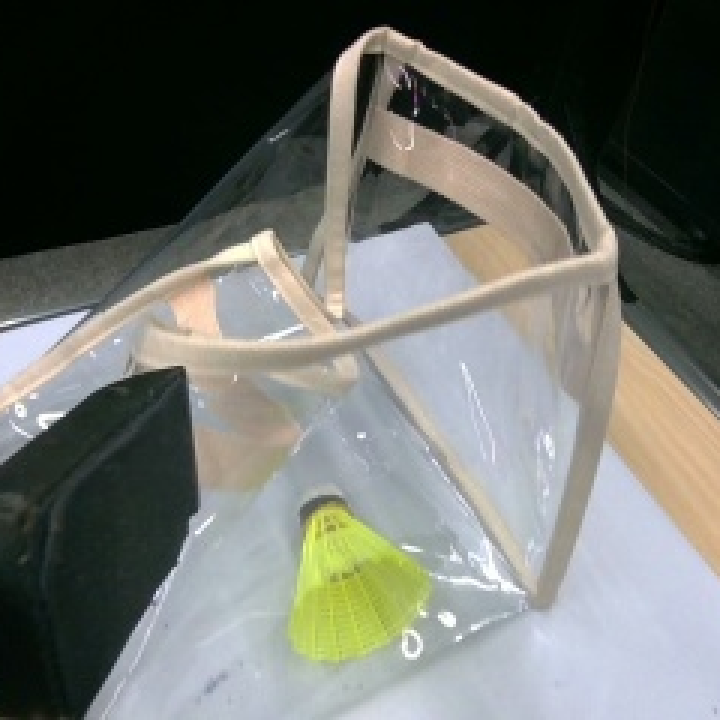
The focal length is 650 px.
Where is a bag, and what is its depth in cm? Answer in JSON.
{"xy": [376, 301], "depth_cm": 45.5}
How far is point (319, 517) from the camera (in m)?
0.31
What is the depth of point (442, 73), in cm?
28.6
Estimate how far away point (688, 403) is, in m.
0.45
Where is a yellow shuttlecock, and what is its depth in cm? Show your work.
Location: (364, 586)
Opposite edges: (292, 639), (381, 537)
Span in pixels = √((381 − 292)² + (639 − 537)²) = 135 px
Actual span ≈ 6.2 cm
Distance from the camera = focal length × actual span / span in pixels = 650 × 6.2 / 135 = 29.9 cm
